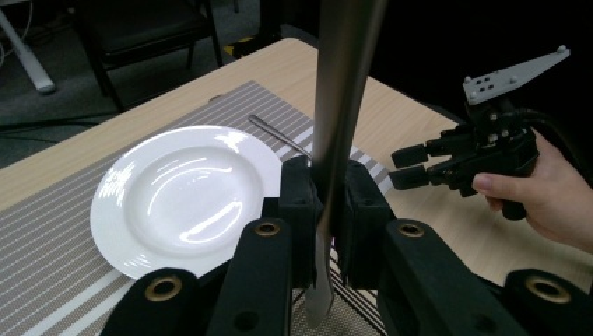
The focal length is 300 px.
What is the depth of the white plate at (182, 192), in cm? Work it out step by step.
Physical size ≈ 20.6 cm
Edges: (124, 272), (234, 129)
Size in the image = √((234 - 124)² + (272 - 129)²) = 180 px
Distance = focal length · physical size / size in the image = 300 · 20.6 / 180 = 34.3 cm
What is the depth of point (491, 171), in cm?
29.2
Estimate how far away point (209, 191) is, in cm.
37.1
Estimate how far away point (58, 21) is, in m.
1.825
